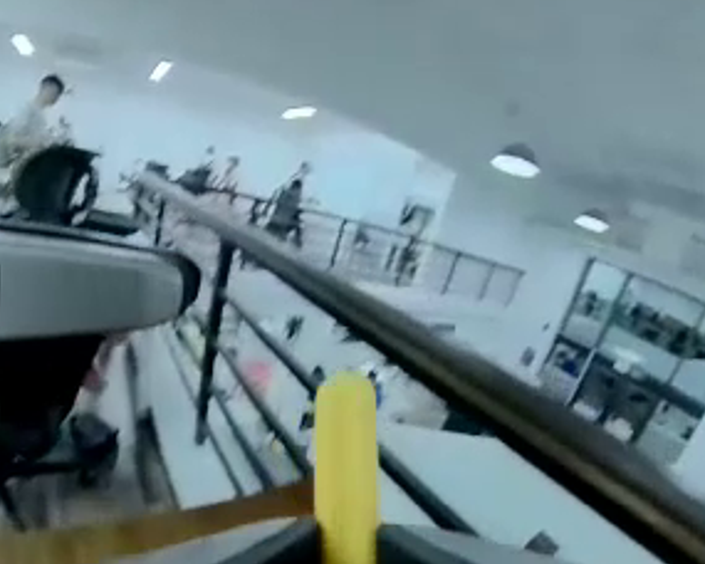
How far from the camera would you say the spot at pixel (599, 119) is? In m, please.
About 3.54 metres.
Is it the spot at pixel (634, 70) or the spot at pixel (602, 119) that's farther from the camera?
The spot at pixel (602, 119) is the farther one.
Identify the one closer to the camera: the spot at pixel (547, 112) or the spot at pixel (585, 50).
the spot at pixel (585, 50)
what's the real distance the spot at pixel (599, 119) to the spot at pixel (117, 273)
In m, please.
Roughly 4.76 metres in a straight line.
